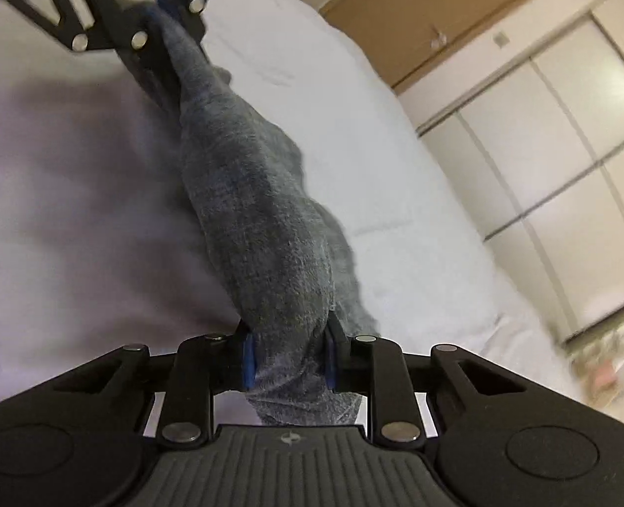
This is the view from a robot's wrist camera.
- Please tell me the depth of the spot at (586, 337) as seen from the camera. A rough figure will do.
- 195 cm.
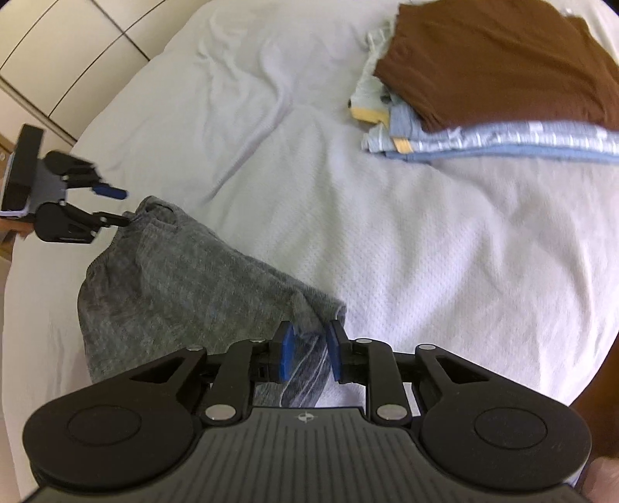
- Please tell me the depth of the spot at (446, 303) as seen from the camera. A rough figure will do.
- 15 cm.
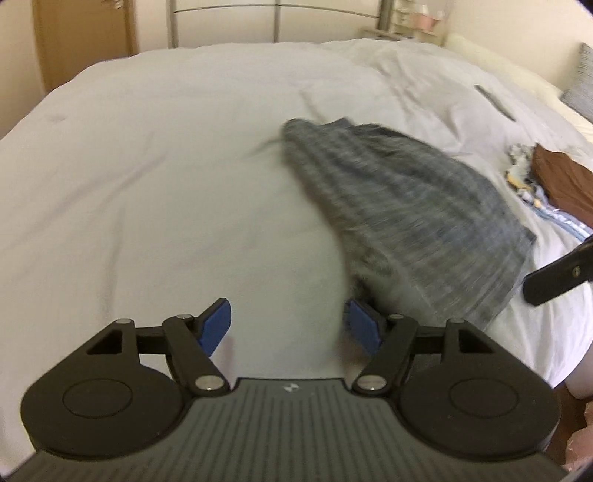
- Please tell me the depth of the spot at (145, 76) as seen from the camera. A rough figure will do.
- 55 cm.
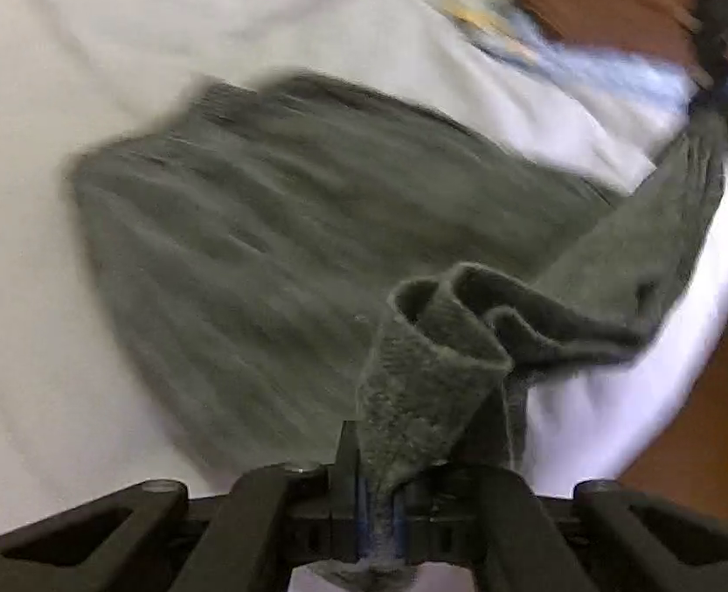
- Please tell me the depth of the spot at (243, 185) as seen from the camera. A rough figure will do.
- 36 cm.
